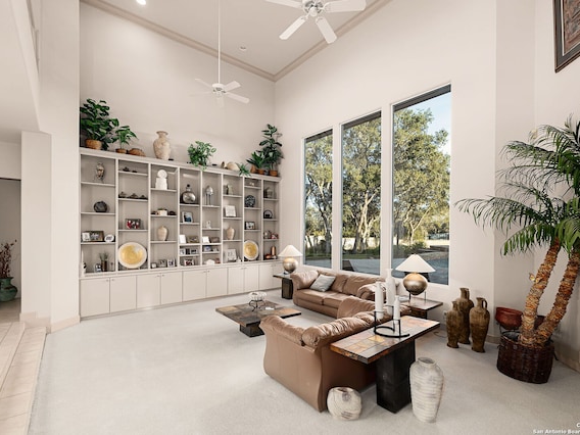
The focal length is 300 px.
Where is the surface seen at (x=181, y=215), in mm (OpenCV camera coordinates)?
(-2303, -34, 6466)

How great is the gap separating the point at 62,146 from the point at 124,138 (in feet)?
3.43

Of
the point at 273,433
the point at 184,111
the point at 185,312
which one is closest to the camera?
the point at 273,433

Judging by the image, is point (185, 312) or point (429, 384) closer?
point (429, 384)

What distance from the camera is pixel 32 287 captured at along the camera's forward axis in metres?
4.49

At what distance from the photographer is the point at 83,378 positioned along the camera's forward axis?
10.3 ft

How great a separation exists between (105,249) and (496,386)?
20.3 ft

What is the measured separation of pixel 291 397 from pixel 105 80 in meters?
6.38

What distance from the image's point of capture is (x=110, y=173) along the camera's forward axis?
225 inches

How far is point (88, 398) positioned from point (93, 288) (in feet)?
9.44

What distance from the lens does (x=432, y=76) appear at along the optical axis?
15.6 feet

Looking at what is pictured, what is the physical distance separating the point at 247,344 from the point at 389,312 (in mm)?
1984

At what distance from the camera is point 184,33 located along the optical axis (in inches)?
259

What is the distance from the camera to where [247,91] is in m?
7.85

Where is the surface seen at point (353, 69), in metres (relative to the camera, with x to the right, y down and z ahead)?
(1.28, -2.95, 6.06)

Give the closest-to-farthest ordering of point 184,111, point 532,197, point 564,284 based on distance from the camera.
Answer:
point 564,284 < point 532,197 < point 184,111

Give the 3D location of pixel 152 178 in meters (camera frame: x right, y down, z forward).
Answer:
(-2.83, -0.81, 6.29)

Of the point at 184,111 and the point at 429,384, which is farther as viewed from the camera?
the point at 184,111

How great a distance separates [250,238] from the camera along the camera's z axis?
7.67m

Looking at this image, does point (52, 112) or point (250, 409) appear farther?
point (52, 112)

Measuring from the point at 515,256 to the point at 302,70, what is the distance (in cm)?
595

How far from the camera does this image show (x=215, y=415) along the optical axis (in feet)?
8.25

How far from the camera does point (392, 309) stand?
3021mm
